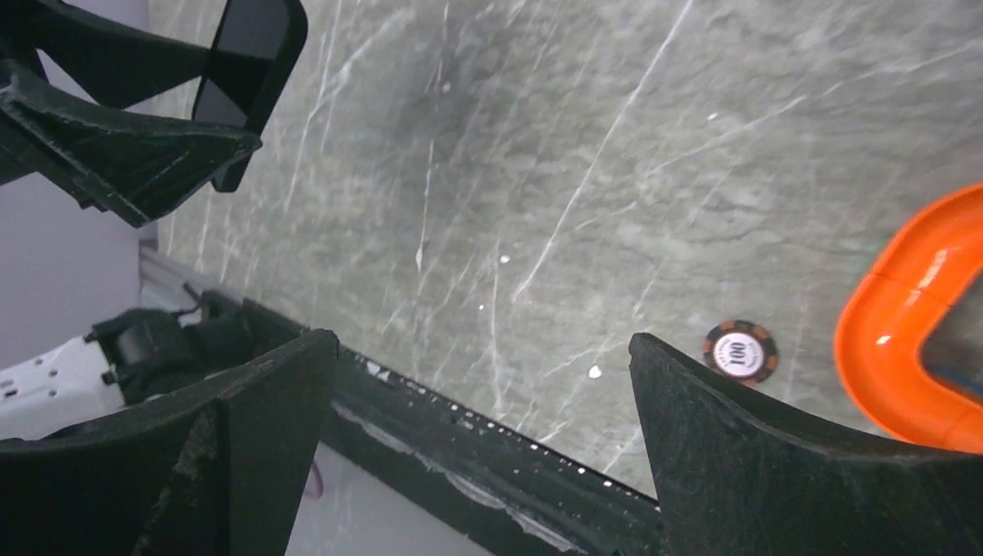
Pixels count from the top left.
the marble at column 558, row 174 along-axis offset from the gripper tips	8 inches
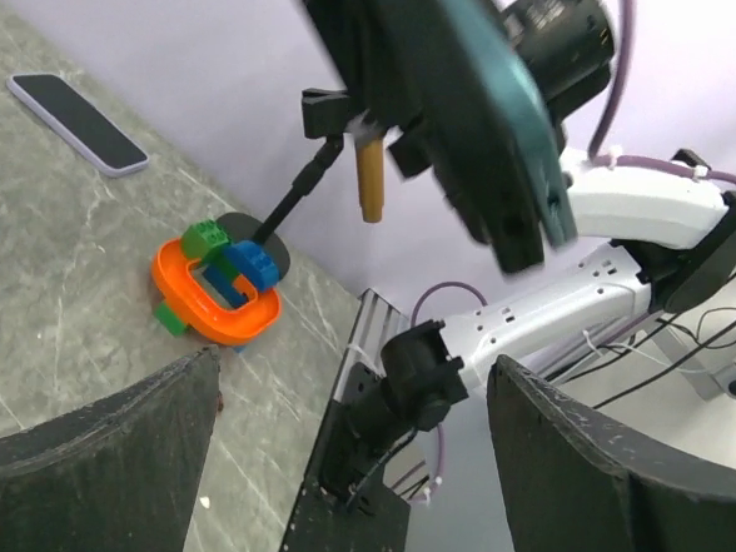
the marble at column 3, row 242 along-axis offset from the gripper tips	9 inches
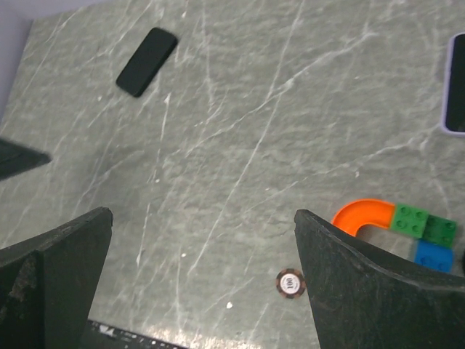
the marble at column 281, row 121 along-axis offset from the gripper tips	12 inches
